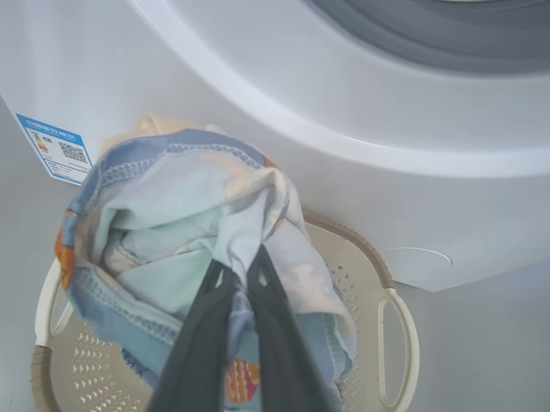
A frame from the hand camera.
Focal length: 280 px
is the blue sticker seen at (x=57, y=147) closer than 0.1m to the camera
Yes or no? no
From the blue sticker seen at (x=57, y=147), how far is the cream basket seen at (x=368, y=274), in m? Roughly 0.344m.
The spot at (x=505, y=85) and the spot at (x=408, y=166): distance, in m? They're about 0.081m apart.
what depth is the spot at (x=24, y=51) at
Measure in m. Roughly 0.176m from the viewpoint.
